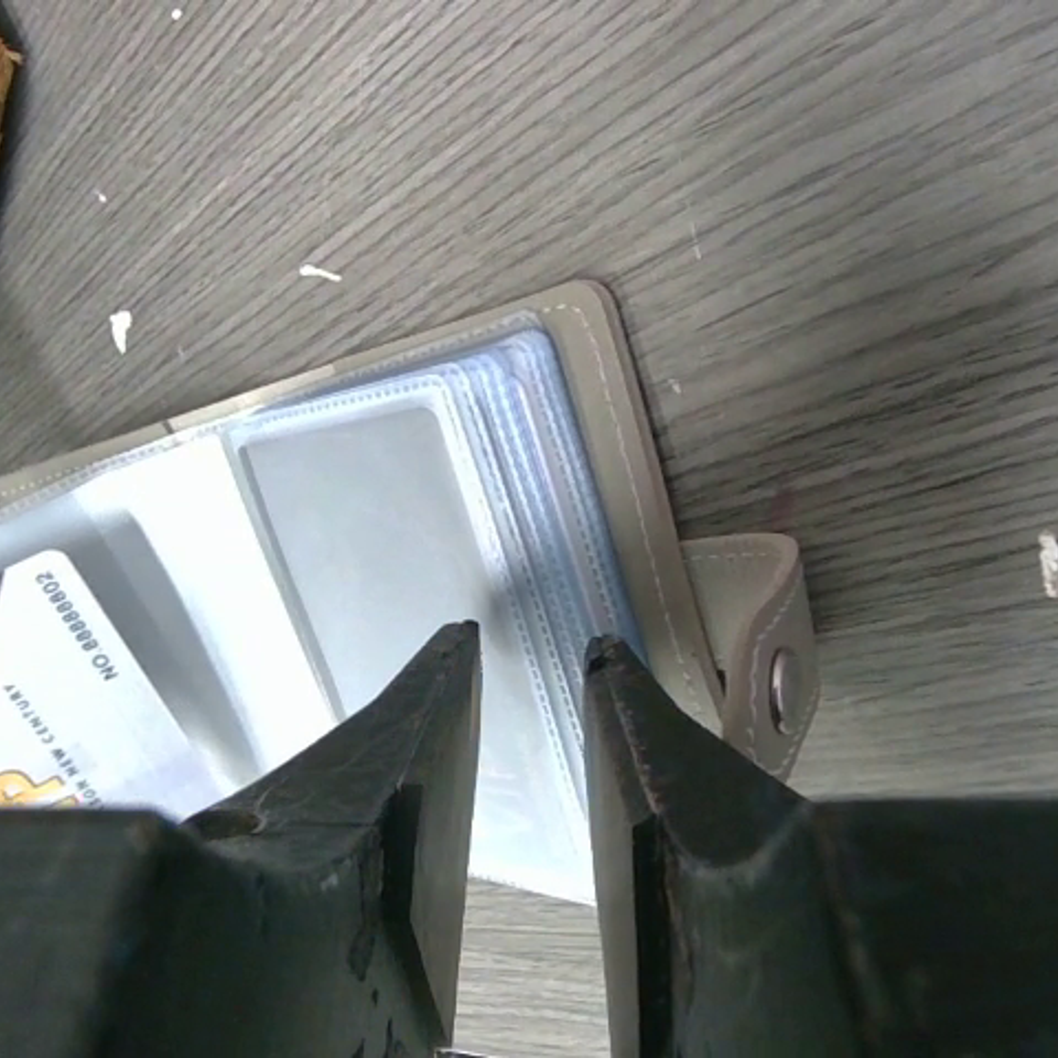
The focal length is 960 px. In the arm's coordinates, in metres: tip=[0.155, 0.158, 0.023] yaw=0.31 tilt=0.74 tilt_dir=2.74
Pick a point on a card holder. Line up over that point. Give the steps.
Card holder: at (466, 439)
Going straight down, the gripper lands at: (539, 648)
Gap right in the picture ~ -0.011 m
Gap up in the picture ~ 0.033 m
Picture right, in the arm's axes = (cos(yaw), sin(yaw)) = (cos(0.31), sin(0.31)) = (0.952, 0.305)
Picture up, in the arm's axes = (-sin(yaw), cos(yaw)) = (-0.305, 0.952)
Move = gap right * picture right + gap up * picture up = -0.011 * (0.952, 0.305) + 0.033 * (-0.305, 0.952) = (-0.021, 0.028) m
Goal = tip + move = (0.155, 0.158) + (-0.021, 0.028) = (0.134, 0.186) m
Length of the move = sqrt((-0.021)**2 + 0.028**2) = 0.035 m
Lined up before moving (within 0.02 m)? 0.035 >= 0.02, so no
